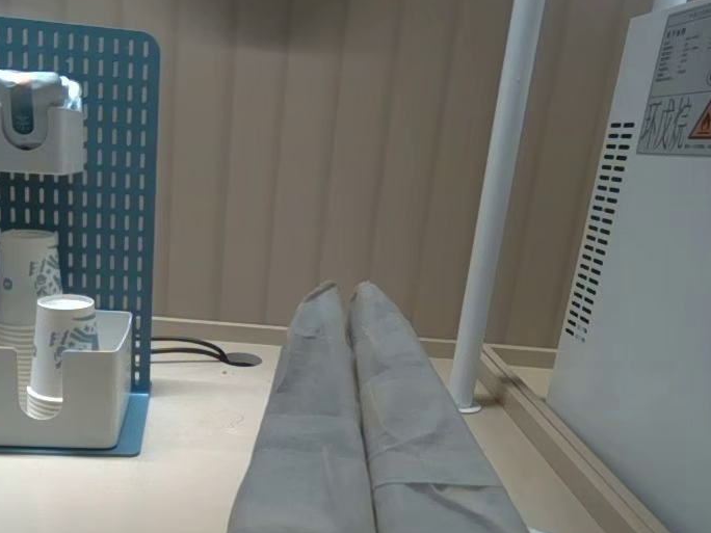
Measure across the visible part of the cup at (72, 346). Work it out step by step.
Physical size ~ 5.5 cm
Edges: (35, 343), (97, 349)
Apparent size = sqrt((97 - 35)**2 + (349 - 343)**2) = 62 px
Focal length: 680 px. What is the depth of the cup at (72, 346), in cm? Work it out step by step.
Distance = focal length * physical size / apparent size = 680 * 5.5 / 62 = 60.3 cm
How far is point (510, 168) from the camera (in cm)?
76.5
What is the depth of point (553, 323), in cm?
104.3
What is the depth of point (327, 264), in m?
1.01
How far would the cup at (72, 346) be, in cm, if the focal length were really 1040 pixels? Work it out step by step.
Distance = focal length * physical size / apparent size = 1040 * 5.5 / 62 = 92.3 cm
